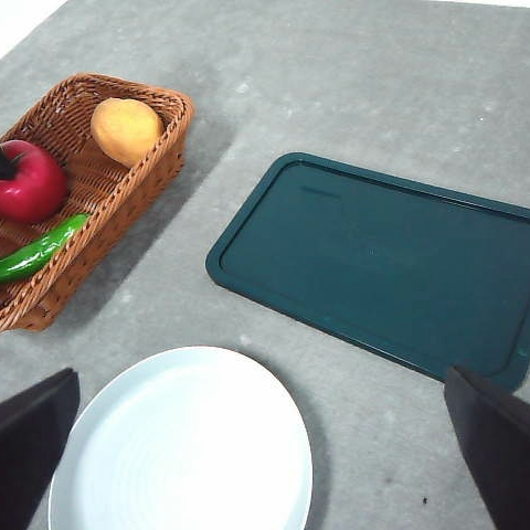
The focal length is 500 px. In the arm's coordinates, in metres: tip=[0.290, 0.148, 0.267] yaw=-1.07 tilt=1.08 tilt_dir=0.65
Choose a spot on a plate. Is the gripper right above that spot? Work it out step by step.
Plate: pixel (186, 442)
Spot straight below the gripper: below the picture
Offset right in the picture ≈ -0.117 m
Offset up in the picture ≈ 0.073 m
Picture right, in the arm's axes = (cos(yaw), sin(yaw)) = (cos(-1.07), sin(-1.07)) = (0.480, -0.877)
Picture up, in the arm's axes = (-sin(yaw), cos(yaw)) = (0.877, 0.480)
Move = offset right × picture right + offset up × picture up = -0.117 × (0.480, -0.877) + 0.073 × (0.877, 0.480) = (0.008, 0.138) m
Goal = tip + move = (0.290, 0.148) + (0.008, 0.138) = (0.298, 0.286) m
Distance to move = √(0.008² + 0.138²) = 0.138 m
Lined up (within 0.02 m)? 0.138 ≥ 0.02, so no
